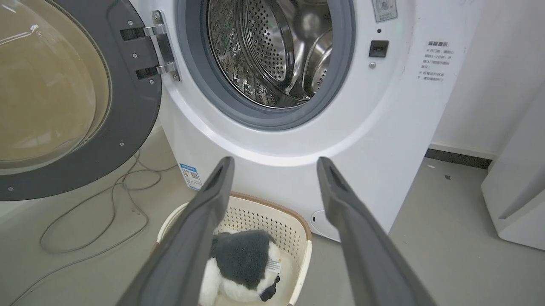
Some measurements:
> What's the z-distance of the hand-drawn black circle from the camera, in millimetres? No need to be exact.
This photo doesn't show any hand-drawn black circle.
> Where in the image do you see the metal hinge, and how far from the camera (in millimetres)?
162,46, 430mm
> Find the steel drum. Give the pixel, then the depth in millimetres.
272,47, 717mm
